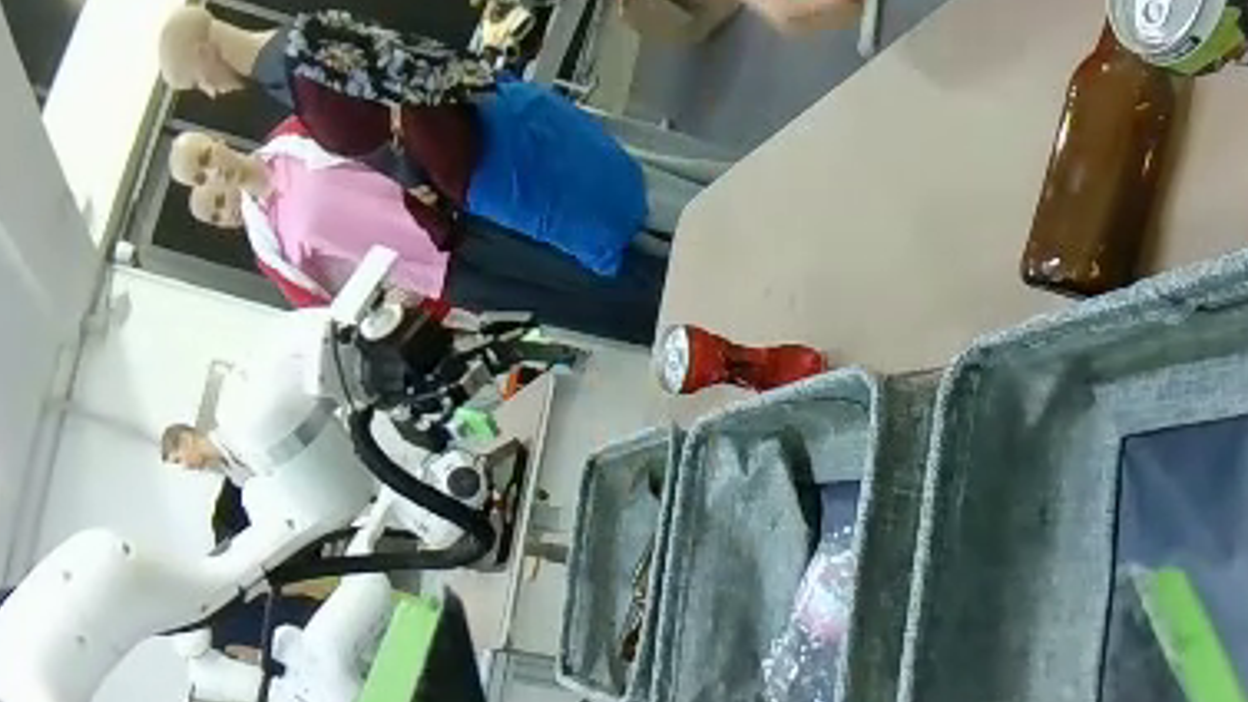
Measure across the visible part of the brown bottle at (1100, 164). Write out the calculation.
Real span ≈ 5.8 cm
Opposite edges: (1050, 151), (1162, 181)
Apparent span = sqrt((1162 - 1050)^2 + (181 - 151)^2) = 116 px
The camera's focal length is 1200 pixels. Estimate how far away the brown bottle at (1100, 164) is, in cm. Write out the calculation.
Distance from the camera = focal length * real span / apparent span = 1200 * 5.8 / 116 = 60.0 cm
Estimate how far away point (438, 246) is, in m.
2.663
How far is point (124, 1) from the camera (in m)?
5.071
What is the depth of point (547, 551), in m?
2.374
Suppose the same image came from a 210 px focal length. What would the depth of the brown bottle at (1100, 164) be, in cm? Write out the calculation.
Distance from the camera = focal length * real span / apparent span = 210 * 5.8 / 116 = 10.5 cm
